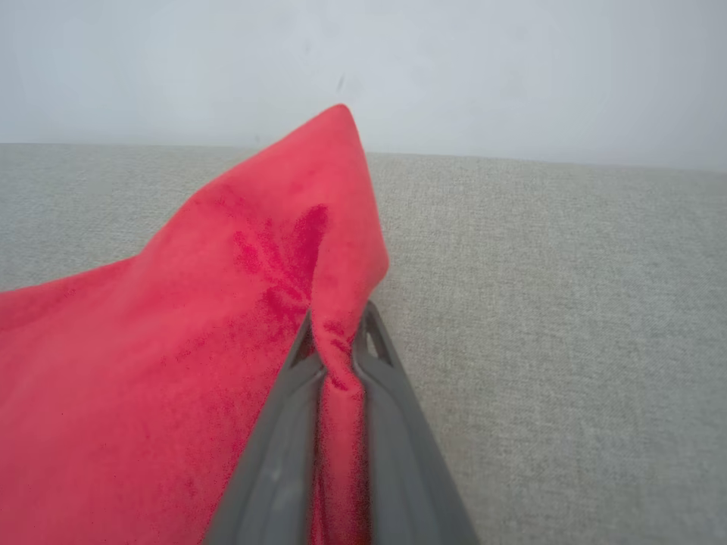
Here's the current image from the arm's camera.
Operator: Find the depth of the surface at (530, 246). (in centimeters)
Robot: about 20.1 cm
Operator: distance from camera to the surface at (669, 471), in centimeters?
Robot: about 12.0 cm
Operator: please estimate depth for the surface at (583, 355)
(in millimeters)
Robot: about 152 mm
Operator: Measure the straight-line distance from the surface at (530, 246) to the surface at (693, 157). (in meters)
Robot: about 0.324 m
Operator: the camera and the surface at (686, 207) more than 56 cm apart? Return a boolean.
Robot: false
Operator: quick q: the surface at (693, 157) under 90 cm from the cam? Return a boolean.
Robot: true
